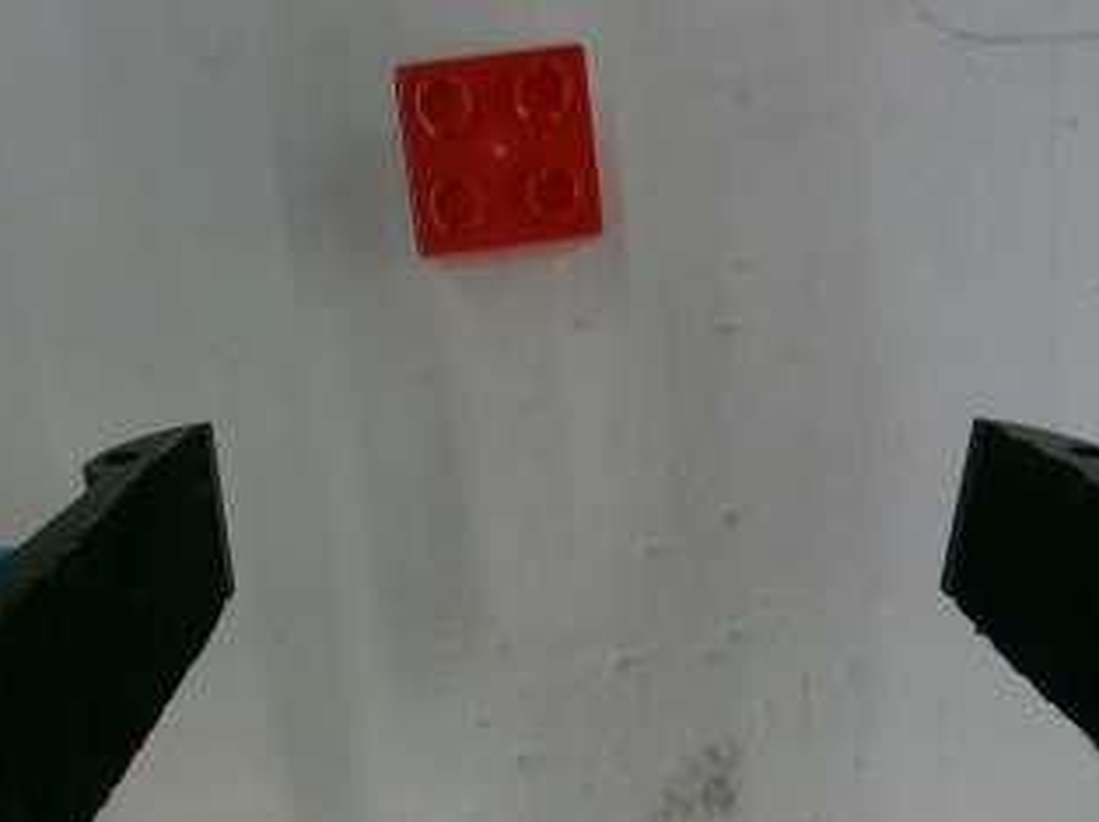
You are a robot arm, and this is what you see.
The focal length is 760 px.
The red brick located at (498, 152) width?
1.2 inches
